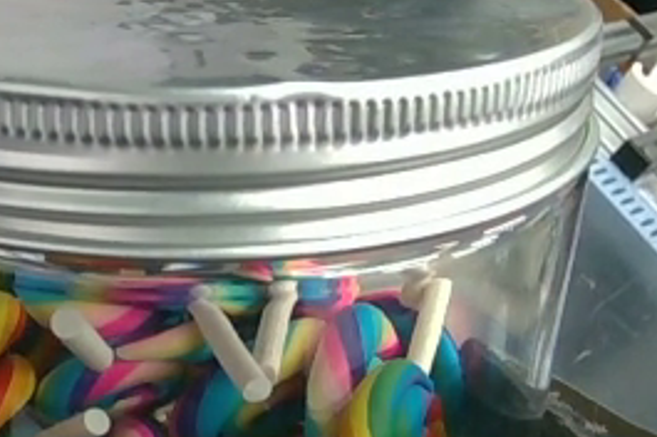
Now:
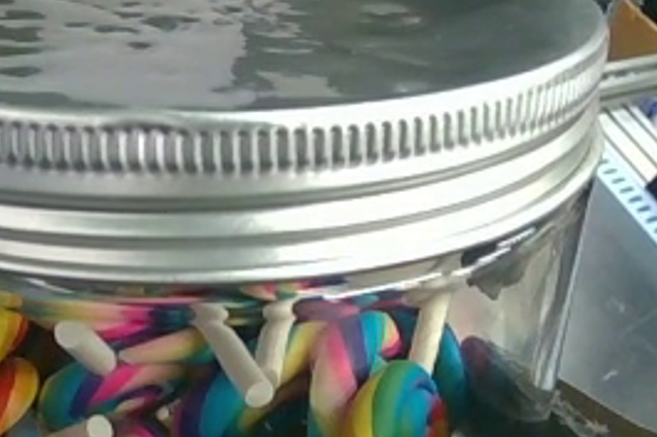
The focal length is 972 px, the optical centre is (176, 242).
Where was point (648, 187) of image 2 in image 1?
[612, 158]
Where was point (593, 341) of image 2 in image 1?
[564, 320]
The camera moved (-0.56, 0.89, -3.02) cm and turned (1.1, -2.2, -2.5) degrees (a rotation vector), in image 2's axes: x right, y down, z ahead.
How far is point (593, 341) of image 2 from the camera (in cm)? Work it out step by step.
In image 1: (564, 320)
Lens distortion: small
With the camera's turn undone = (564, 320) rotated by (-1.1, 2.2, 2.5) degrees = (604, 358)
Shift in y = 358 - 341 = 17 px
Pixels from centre = 358 - 242 = 116 px
Depth = (focal length * move down - pixels from centre * move ahead) / shift = (972 * 0.89 - 116 * (-3.02)) / 17 = (865.08 - (-350.32)) / 17 = 1215.4 / 17 = 71.5 cm
